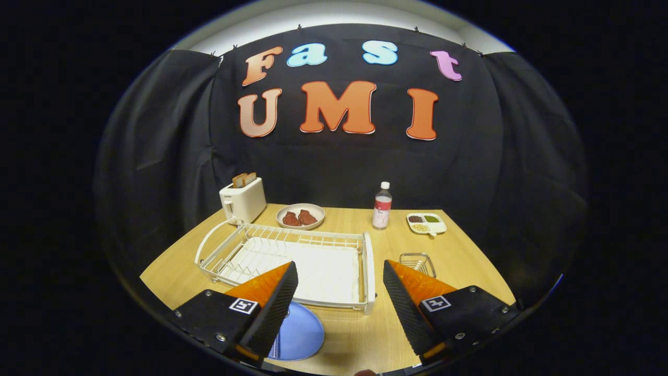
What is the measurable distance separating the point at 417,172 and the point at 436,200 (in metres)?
0.210

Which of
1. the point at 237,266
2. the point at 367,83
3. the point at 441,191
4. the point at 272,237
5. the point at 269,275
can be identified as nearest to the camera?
the point at 269,275

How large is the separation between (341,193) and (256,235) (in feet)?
1.532

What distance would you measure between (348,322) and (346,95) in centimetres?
91.1

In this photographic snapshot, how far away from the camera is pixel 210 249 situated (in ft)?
1.400

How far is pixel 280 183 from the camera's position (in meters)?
0.870

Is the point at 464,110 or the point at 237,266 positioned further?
the point at 464,110

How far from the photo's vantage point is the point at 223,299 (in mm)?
61

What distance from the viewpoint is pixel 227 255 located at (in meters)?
0.412

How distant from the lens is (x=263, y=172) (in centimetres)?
86.1

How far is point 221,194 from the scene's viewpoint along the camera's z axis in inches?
20.67

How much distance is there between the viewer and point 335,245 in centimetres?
50.5

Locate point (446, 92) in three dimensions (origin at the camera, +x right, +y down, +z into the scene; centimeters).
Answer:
(54.5, -58.9, 57.2)

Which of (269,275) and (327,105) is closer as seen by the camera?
(269,275)

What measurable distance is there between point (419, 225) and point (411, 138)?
45.0 cm

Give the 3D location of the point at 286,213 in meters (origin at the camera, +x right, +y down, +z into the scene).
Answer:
(-0.219, 0.089, 0.688)

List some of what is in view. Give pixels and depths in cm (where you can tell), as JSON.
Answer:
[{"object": "basket", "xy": [418, 262], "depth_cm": 39.5}, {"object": "table", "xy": [360, 335]}, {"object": "rack", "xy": [322, 271], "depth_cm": 39.3}]

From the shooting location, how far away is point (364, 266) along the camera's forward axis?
0.370m
